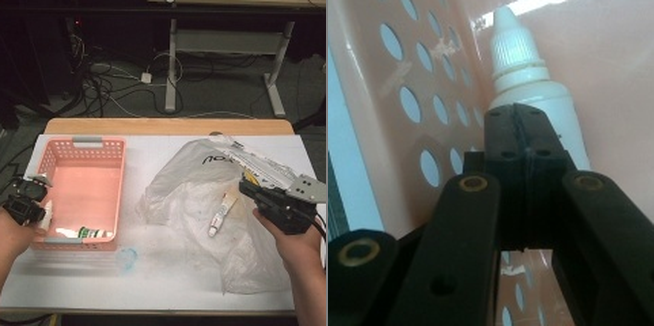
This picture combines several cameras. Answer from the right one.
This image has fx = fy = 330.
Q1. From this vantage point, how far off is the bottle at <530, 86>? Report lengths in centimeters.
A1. 10.7 cm.

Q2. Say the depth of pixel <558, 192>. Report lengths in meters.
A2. 0.079 m.

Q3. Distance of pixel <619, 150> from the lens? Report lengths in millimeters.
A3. 131 mm.

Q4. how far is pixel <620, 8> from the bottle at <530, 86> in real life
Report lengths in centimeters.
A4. 5.4 cm.

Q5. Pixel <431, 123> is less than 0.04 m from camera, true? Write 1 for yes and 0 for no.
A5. 0

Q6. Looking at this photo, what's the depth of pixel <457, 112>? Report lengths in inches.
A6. 4.1 in.

